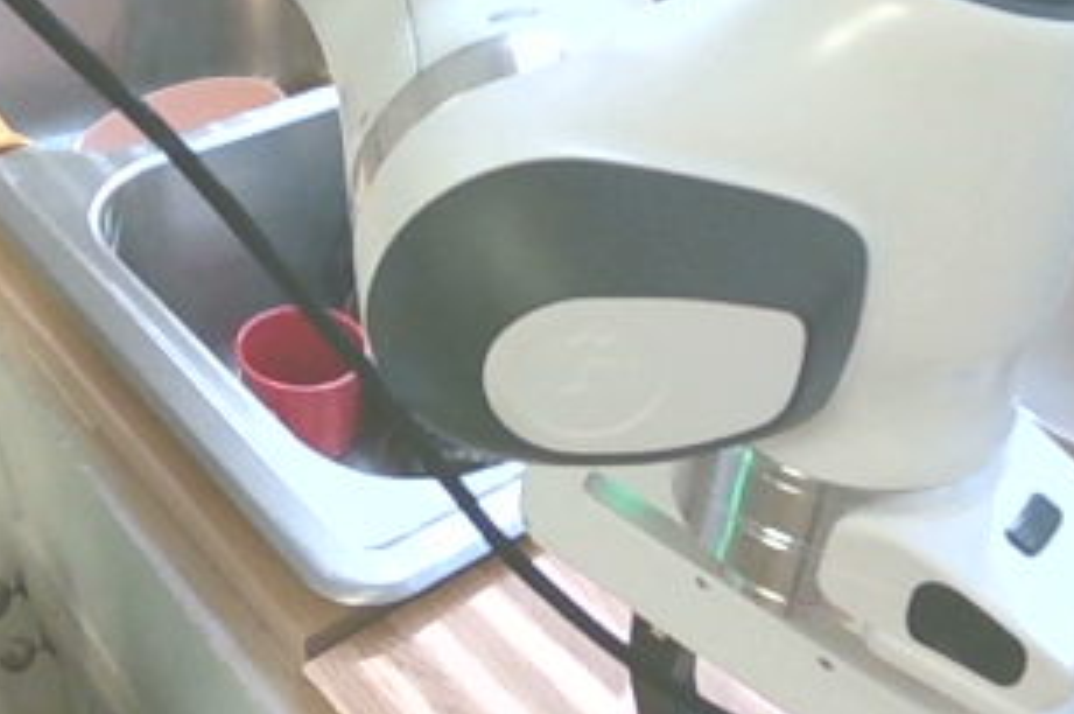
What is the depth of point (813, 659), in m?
0.414
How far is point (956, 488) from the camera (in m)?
0.351
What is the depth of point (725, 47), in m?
0.291
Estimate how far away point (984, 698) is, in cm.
36.0
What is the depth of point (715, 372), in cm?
29.9
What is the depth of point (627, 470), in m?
0.437
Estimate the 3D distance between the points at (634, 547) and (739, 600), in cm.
4.0
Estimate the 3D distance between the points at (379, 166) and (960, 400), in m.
0.152
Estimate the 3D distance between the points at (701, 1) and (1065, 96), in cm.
7.7
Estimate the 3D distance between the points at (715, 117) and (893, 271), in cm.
5.6
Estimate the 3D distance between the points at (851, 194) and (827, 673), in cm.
18.0
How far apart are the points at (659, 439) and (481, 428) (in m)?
0.040
